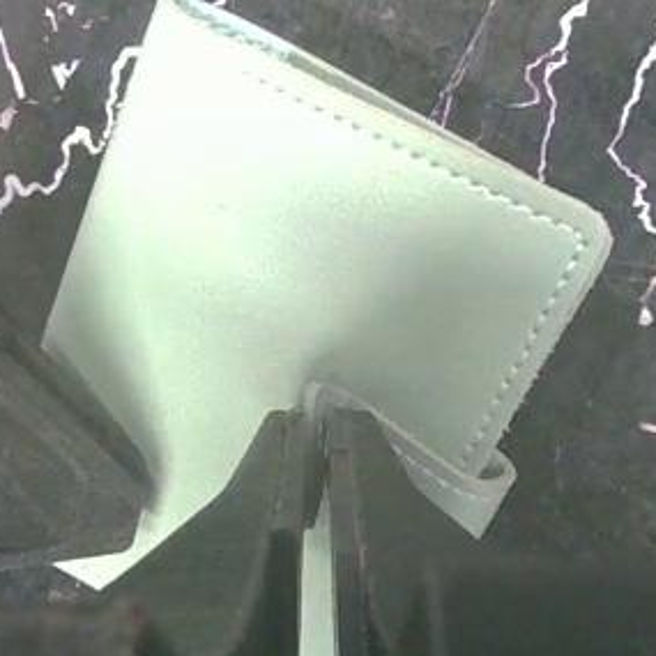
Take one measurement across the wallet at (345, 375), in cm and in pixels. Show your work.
True span ~ 7.7 cm
Endpoints: (70, 262), (497, 438)
Apparent span = sqrt((497 - 70)**2 + (438 - 262)**2) = 462 px
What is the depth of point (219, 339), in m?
0.159
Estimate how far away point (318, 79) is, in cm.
14.7
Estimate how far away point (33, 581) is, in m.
0.199
